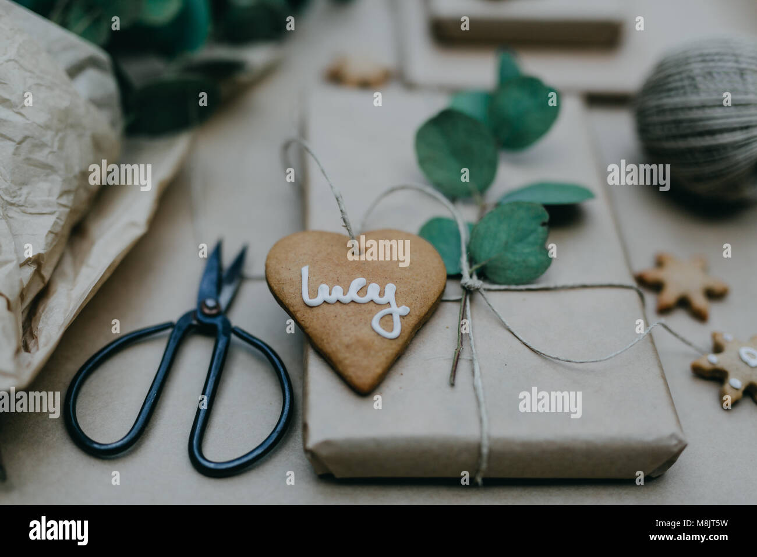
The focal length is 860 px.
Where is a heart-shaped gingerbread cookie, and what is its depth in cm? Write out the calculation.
Location: (356, 295)
Edges: (265, 270), (429, 316)
Span in pixels = √((429 − 265)² + (316 − 270)²) = 170 px
Real span ≈ 6.8 cm
Distance from the camera = focal length × real span / span in pixels = 860 × 6.8 / 170 = 34.4 cm
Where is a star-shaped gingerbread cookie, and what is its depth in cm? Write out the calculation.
Location: (683, 284)
Edges: (642, 270), (724, 295)
Span in pixels = √((724 − 642)² + (295 − 270)²) = 86 px
Real span ≈ 4.1 cm
Distance from the camera = focal length × real span / span in pixels = 860 × 4.1 / 86 = 41.0 cm
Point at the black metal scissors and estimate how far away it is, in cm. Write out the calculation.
Location: (186, 324)
Edges: (109, 455), (245, 249)
Span in pixels = √((245 − 109)² + (455 − 249)²) = 247 px
Real span ≈ 10.3 cm
Distance from the camera = focal length × real span / span in pixels = 860 × 10.3 / 247 = 35.9 cm
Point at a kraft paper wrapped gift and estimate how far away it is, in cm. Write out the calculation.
Location: (506, 366)
Edges: (333, 90), (588, 475)
Span in pixels = √((588 − 333)² + (475 − 90)²) = 462 px
Real span ≈ 18.6 cm
Distance from the camera = focal length × real span / span in pixels = 860 × 18.6 / 462 = 34.6 cm
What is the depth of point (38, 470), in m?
0.338
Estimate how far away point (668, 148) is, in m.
0.422
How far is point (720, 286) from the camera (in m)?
0.405
